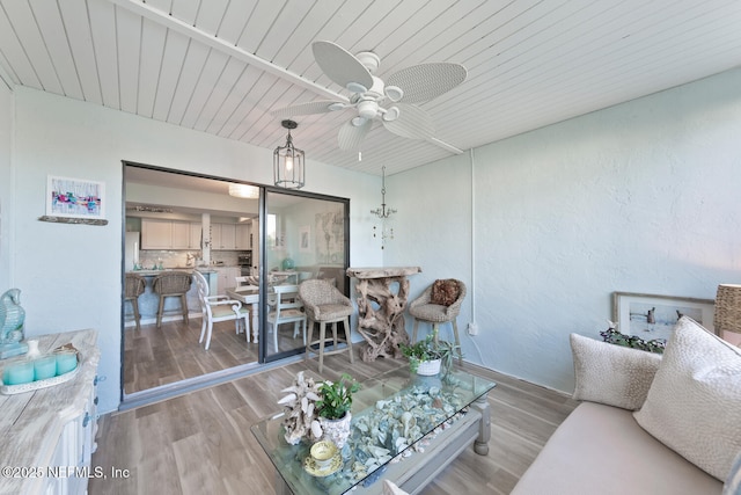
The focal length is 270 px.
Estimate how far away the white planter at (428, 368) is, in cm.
186.9
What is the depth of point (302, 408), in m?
1.179
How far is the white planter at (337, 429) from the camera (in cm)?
114.6
